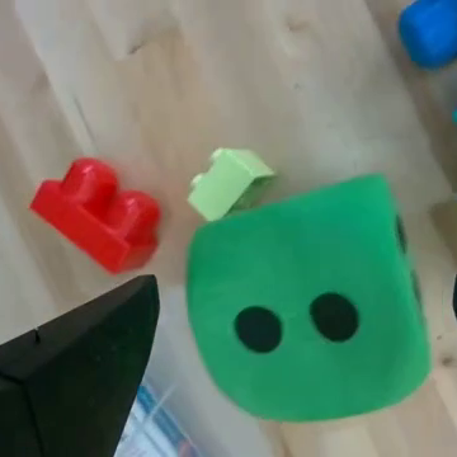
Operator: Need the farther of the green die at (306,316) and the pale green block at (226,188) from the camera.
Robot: the pale green block
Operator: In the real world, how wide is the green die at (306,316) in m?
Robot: 0.078 m
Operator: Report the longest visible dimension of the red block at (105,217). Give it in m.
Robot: 0.060 m
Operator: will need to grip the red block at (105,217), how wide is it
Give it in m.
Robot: 0.038 m
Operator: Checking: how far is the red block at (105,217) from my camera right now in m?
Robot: 0.219 m
